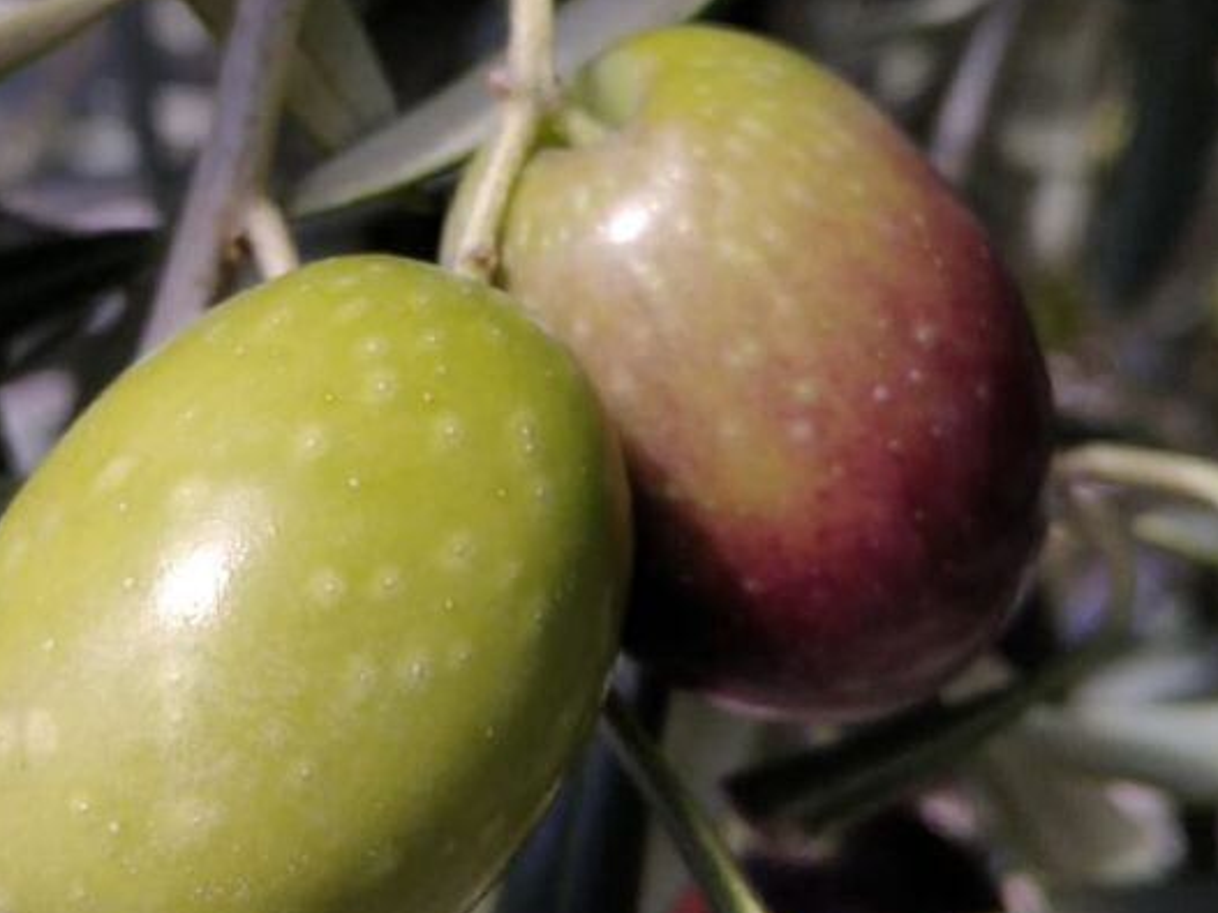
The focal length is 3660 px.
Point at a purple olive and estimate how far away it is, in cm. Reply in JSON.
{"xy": [789, 373], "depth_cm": 11.5}
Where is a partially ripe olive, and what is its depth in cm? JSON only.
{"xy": [278, 650], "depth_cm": 10.2}
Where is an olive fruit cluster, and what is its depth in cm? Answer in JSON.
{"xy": [370, 777], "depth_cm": 10.1}
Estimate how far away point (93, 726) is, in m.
0.102
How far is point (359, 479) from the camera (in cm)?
10.3
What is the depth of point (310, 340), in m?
0.106
